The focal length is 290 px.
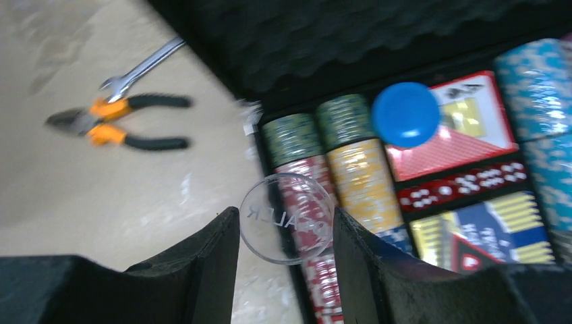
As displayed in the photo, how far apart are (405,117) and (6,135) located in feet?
1.27

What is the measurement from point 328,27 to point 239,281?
0.723 ft

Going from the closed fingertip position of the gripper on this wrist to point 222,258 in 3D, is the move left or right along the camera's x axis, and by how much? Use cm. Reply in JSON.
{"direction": "left", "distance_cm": 2.1}

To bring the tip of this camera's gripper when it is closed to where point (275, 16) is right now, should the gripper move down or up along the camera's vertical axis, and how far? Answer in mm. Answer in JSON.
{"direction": "up", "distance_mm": 101}

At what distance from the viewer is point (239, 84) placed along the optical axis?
0.668 ft

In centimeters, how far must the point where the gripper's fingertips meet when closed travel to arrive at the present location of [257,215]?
1.5

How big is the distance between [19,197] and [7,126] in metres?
0.07

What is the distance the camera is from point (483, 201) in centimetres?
22.3

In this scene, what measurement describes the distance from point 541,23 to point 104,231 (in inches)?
16.01

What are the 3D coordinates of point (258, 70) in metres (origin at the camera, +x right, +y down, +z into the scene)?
(-0.022, -0.065, 0.198)

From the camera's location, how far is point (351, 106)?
0.22 meters

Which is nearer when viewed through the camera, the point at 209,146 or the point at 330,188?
the point at 330,188

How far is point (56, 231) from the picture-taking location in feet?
0.94

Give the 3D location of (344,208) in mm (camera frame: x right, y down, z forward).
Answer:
(40, 32, 223)

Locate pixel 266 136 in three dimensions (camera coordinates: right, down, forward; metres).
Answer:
(-0.020, -0.023, 0.235)

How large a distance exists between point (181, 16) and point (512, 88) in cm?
23.3

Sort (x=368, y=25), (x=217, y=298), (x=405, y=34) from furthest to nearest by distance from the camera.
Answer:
(x=405, y=34), (x=368, y=25), (x=217, y=298)

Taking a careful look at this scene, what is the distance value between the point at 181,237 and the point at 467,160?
0.25 m

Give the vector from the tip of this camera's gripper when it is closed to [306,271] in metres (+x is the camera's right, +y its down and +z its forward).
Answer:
(0.013, 0.054, 0.074)

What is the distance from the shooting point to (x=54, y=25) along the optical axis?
0.981 feet

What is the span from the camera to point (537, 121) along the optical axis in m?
0.21

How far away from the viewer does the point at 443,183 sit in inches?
8.89

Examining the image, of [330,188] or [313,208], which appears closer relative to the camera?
[313,208]

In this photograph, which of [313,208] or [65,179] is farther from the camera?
[65,179]

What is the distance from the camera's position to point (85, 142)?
0.29 metres

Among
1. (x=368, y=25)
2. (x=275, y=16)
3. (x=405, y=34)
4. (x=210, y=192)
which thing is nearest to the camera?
(x=275, y=16)

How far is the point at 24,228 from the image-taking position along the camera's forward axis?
290 mm
